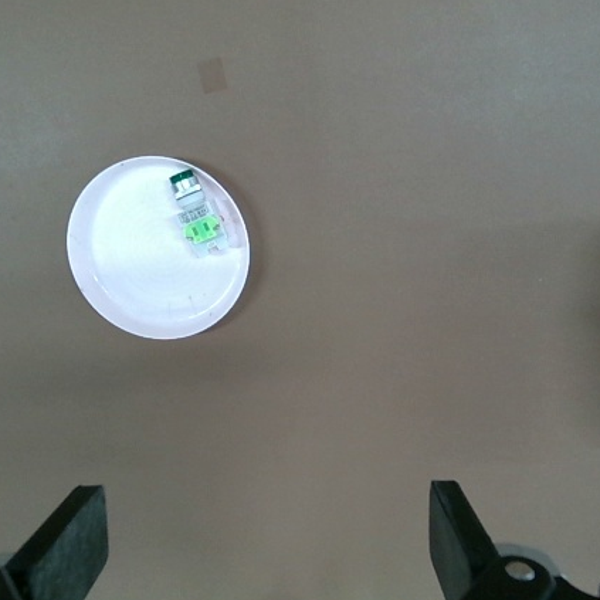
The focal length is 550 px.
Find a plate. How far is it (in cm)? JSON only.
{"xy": [139, 274], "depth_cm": 57.2}
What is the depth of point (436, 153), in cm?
53.1
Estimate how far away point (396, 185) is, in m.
0.539
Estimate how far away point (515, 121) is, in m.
0.520
